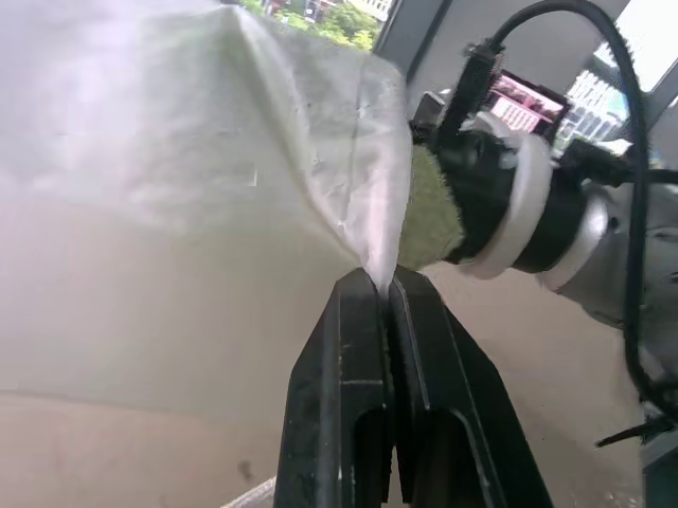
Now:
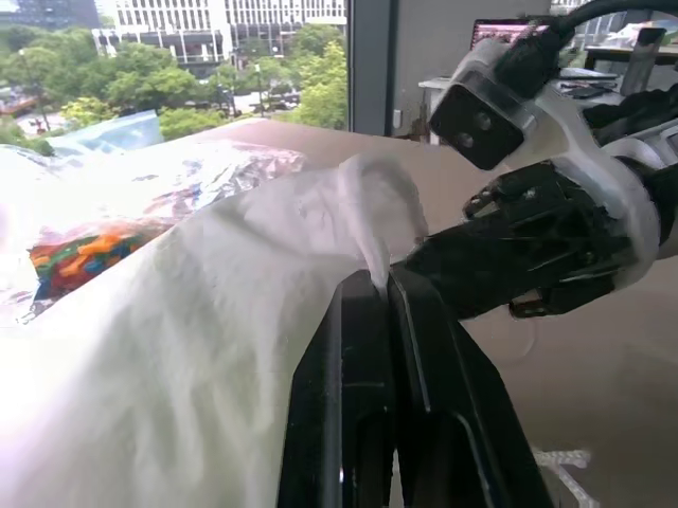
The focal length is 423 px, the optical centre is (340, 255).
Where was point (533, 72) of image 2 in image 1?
moved
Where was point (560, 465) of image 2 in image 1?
hidden
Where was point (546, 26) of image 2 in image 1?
moved
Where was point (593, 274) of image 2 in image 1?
moved
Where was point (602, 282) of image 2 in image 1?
moved
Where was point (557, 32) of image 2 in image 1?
moved
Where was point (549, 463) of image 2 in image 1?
hidden
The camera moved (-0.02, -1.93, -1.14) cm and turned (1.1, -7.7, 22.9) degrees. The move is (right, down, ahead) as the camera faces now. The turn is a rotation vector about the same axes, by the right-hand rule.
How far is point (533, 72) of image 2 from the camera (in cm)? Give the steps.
Same point in image 1: it moved, so can't triangulate
Depth ~ 16.1 cm
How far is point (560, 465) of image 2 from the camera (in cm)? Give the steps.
Same point in image 1: hidden, so can't triangulate
Depth ~ 20.8 cm
